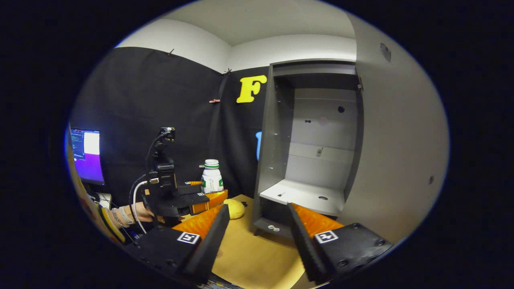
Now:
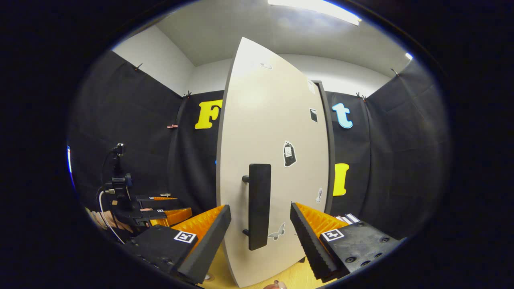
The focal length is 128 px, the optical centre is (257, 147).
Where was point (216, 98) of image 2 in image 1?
[257, 74]
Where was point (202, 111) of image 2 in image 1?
[243, 86]
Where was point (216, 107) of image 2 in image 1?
[257, 82]
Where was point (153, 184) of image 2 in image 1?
[193, 155]
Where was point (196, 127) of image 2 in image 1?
[237, 101]
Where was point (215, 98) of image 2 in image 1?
[257, 74]
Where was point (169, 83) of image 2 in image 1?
[206, 61]
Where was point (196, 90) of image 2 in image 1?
[236, 67]
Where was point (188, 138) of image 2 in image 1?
[230, 111]
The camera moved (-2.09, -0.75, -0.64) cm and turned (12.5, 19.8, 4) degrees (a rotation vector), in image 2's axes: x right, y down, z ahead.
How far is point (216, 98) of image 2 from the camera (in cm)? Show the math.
In image 1: (257, 74)
Lens distortion: too large to triangulate
Estimated depth ≈ 101.3 cm
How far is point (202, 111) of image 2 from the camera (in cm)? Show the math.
In image 1: (243, 86)
Lens distortion: too large to triangulate
Estimated depth ≈ 100.7 cm
